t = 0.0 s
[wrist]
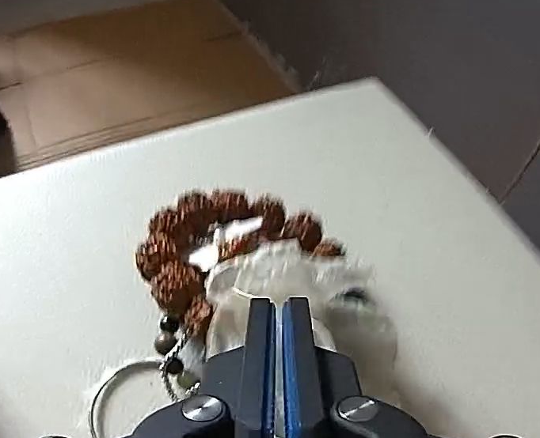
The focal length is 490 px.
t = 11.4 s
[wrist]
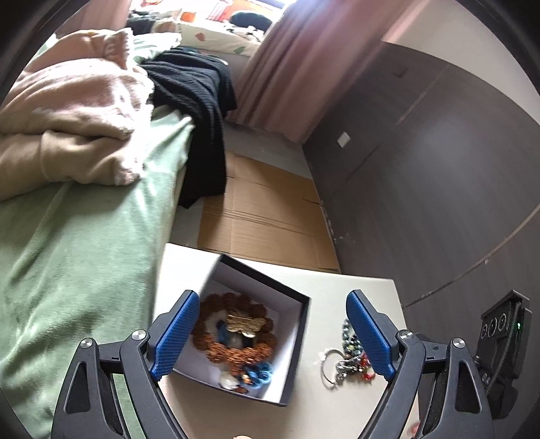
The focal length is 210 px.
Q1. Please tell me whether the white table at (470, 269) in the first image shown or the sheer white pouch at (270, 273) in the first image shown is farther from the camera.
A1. The white table.

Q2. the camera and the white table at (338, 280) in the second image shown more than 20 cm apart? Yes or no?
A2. Yes.

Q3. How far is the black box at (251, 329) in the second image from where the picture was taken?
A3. 19.4 cm.

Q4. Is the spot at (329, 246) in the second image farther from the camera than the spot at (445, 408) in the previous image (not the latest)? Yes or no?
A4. Yes.

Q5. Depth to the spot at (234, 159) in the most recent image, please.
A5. 113.0 cm.

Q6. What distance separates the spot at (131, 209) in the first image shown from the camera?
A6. 23.6 cm.

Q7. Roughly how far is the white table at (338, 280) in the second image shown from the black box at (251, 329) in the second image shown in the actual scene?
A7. 18.4 cm.

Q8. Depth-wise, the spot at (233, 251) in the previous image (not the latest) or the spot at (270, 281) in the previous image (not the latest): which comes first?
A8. The spot at (270, 281) in the previous image (not the latest).

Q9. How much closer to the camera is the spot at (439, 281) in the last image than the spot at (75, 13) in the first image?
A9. 58.6 cm.

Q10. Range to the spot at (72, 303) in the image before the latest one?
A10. 20.0 cm.

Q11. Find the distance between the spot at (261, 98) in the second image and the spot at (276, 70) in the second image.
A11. 23.3 cm.

